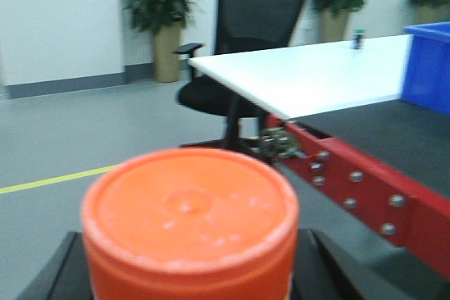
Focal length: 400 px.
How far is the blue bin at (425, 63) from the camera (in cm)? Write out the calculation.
Real size ≈ 18.7 cm
Opposite edges: (425, 25), (425, 107)
Apparent size = 107 - 25 = 82 px
Distance from the camera = focal length * real size / apparent size = 400 * 18.7 / 82 = 91.2 cm
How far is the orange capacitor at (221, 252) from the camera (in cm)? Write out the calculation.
Real size ≈ 4.2 cm
Opposite edges: (86, 252), (295, 252)
Apparent size = 295 - 86 = 209 px
Distance from the camera = focal length * real size / apparent size = 400 * 4.2 / 209 = 8.0 cm
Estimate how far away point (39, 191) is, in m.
2.705
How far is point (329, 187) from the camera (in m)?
0.815
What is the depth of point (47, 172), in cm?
295.5
